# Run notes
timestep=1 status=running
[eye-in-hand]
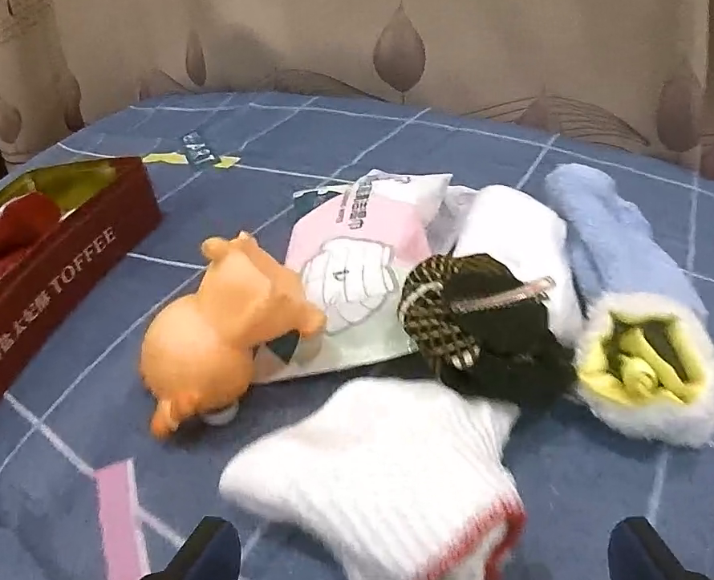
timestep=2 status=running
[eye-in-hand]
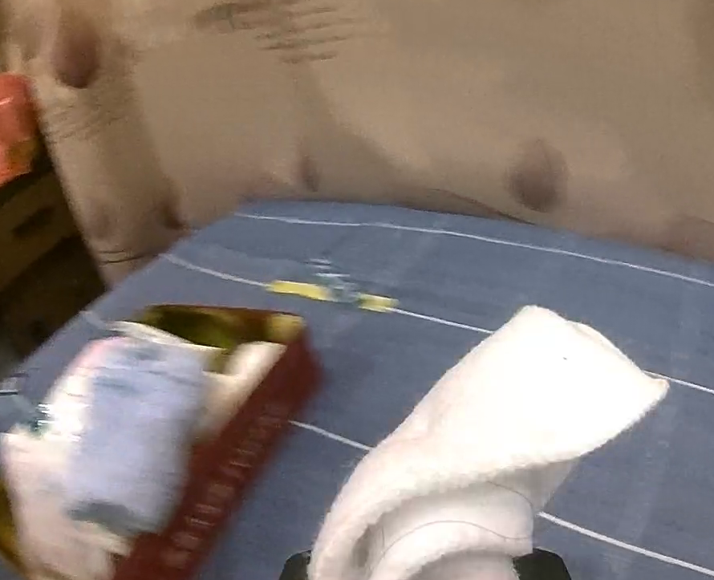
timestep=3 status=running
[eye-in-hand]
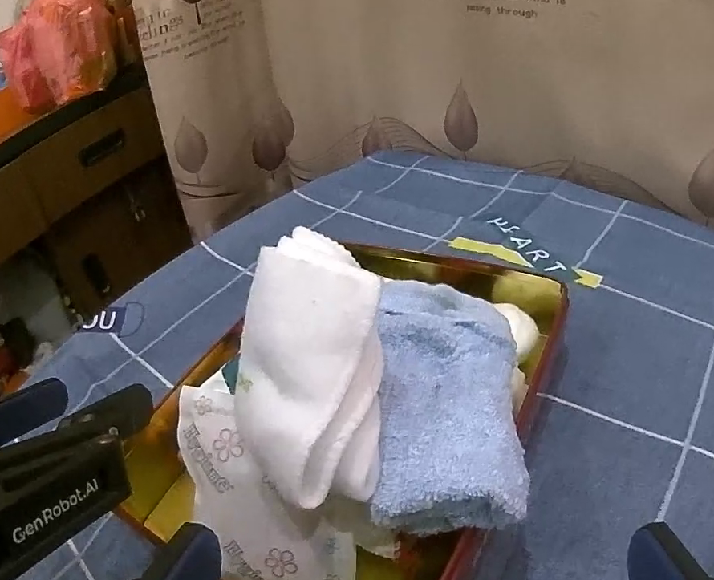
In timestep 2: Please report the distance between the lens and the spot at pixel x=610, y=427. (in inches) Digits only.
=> 3.2
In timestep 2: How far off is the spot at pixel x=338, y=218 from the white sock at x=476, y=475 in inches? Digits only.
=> 19.9
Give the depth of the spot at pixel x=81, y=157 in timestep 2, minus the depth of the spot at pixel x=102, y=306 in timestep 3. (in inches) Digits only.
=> -7.6
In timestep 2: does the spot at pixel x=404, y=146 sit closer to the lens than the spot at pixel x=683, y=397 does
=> No.
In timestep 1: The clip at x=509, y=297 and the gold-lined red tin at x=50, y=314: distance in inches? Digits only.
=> 10.1
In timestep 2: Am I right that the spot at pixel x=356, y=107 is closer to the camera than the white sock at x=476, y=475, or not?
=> No.
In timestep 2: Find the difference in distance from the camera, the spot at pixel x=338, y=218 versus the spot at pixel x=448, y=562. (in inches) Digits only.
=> 19.5
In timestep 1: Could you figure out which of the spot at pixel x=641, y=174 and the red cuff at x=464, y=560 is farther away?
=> spot at pixel x=641, y=174
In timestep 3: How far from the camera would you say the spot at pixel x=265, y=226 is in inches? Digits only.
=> 19.6
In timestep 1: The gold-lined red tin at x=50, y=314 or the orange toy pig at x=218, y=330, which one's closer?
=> orange toy pig
